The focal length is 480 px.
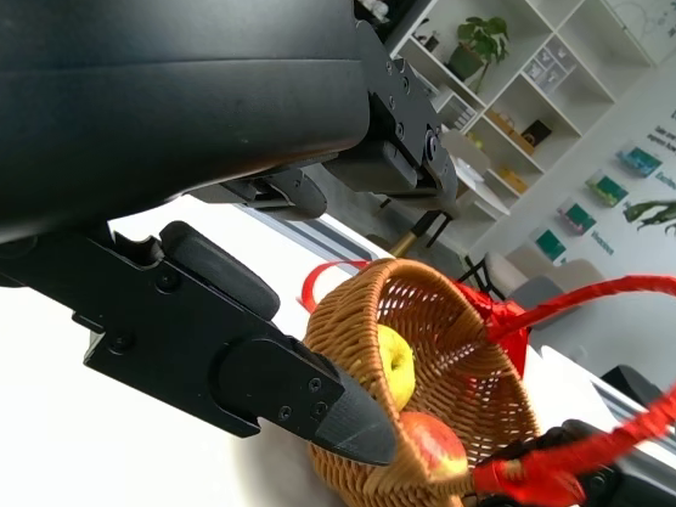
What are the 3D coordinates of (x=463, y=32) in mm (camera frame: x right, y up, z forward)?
(903, 1589, 3437)

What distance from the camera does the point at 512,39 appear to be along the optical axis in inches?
137.72

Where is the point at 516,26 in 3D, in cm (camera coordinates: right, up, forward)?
(129.1, 165.0, 344.7)

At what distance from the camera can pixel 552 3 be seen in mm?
3270

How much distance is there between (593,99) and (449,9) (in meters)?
1.304

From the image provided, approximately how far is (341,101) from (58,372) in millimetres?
228

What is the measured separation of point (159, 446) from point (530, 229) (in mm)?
3720

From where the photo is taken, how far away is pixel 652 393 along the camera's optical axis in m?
2.111

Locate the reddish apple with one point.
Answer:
[432,441]

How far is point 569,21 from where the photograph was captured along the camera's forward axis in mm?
3302

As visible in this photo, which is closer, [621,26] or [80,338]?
[80,338]

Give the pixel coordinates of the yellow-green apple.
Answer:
(394, 358)

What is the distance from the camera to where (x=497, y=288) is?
286.0cm

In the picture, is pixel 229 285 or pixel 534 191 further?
pixel 534 191

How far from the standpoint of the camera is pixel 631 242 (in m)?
2.851

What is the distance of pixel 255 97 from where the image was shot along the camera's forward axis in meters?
0.072

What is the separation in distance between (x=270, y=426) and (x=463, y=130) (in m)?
3.690

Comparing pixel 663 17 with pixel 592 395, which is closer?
pixel 592 395

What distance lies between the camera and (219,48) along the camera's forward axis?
0.221ft
